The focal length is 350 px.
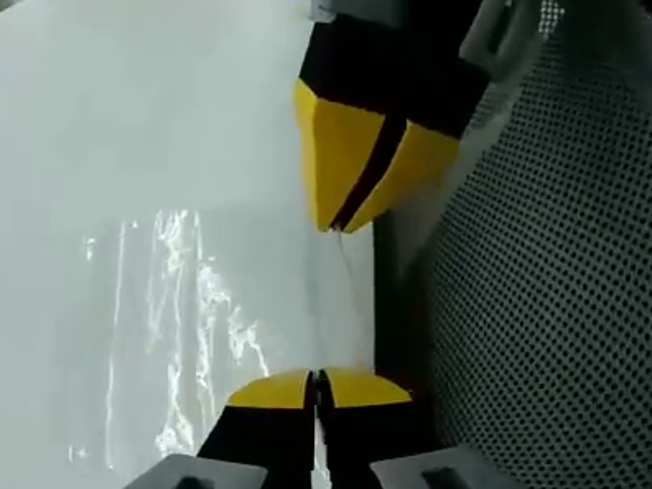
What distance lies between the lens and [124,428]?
0.165 metres

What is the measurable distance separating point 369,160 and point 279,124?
163mm

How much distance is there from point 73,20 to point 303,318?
586 mm

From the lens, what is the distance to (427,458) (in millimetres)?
61

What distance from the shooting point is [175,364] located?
0.597ft

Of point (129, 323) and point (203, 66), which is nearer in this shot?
point (129, 323)

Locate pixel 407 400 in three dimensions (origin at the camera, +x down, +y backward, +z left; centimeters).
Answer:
(4.3, -8.7, -2.2)

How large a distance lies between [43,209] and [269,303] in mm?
217

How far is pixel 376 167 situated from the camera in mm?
112

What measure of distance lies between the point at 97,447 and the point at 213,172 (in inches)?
8.13

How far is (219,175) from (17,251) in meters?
0.197

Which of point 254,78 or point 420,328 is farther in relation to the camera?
point 254,78

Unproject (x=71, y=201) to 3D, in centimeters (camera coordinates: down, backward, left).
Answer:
(-3.0, -22.7, 20.6)

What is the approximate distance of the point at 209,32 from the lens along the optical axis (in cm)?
30.5

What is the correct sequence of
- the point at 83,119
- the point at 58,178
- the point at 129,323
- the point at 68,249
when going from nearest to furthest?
1. the point at 129,323
2. the point at 68,249
3. the point at 58,178
4. the point at 83,119

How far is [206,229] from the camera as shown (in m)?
0.215

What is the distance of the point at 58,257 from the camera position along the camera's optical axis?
8.20 inches

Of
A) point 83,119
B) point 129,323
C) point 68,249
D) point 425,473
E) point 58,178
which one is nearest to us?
point 425,473

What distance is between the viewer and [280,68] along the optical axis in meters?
0.273

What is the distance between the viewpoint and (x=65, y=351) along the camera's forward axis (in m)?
0.181

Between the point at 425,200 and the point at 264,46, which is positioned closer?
the point at 425,200

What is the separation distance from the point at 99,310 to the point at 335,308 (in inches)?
6.06

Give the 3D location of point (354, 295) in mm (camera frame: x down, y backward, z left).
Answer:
(29, -196, -16)
